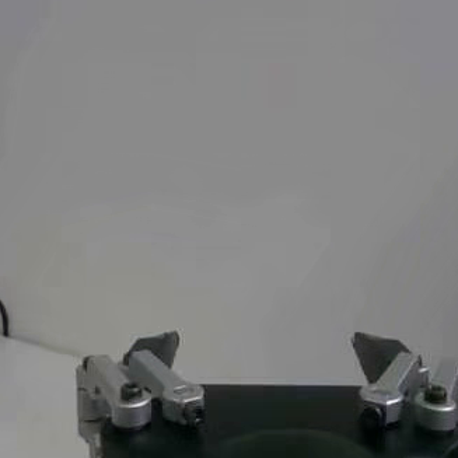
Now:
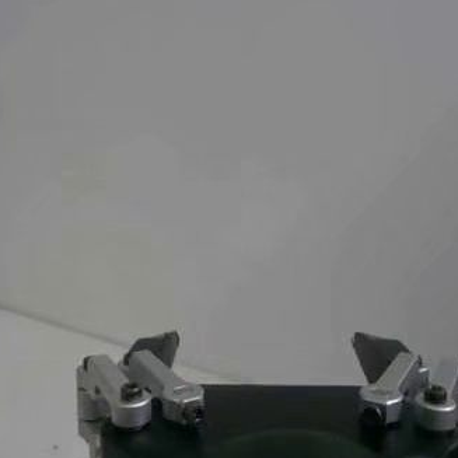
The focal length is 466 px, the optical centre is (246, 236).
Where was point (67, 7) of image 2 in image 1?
[100, 54]
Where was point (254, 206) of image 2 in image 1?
[287, 242]
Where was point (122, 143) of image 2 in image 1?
[155, 183]
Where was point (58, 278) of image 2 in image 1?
[94, 316]
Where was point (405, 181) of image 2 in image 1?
[439, 213]
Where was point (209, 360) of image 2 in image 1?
hidden
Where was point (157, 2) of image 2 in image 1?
[186, 45]
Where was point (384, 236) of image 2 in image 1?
[420, 268]
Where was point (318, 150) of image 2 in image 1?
[350, 185]
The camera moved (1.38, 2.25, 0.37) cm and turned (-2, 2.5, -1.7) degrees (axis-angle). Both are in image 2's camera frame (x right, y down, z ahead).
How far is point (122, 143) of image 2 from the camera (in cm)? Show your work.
In image 1: (155, 183)
Lens distortion: small
With the camera's turn undone = (155, 183) rotated by (2, -2.5, 1.7) degrees = (135, 163)
Shift in y = 163 - 143 = 20 px
Pixels from centre = 163 - 236 = -73 px
Depth = (focal length * move down - pixels from centre * move ahead) / shift = (466 * 2.25 - (-73) * 0.37) / 20 = (1048.5 - (-27.01)) / 20 = 1075.51 / 20 = 53.8 cm
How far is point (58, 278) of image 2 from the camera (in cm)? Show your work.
In image 1: (94, 316)
Lens distortion: small
With the camera's turn undone = (94, 316) rotated by (2, -2.5, 1.7) degrees = (70, 296)
Shift in y = 296 - 278 = 18 px
Pixels from centre = 296 - 236 = 60 px
Depth = (focal length * move down - pixels from centre * move ahead) / shift = (466 * 2.25 - 60 * 0.37) / 18 = (1048.5 - 22.2) / 18 = 1026.3 / 18 = 57.0 cm
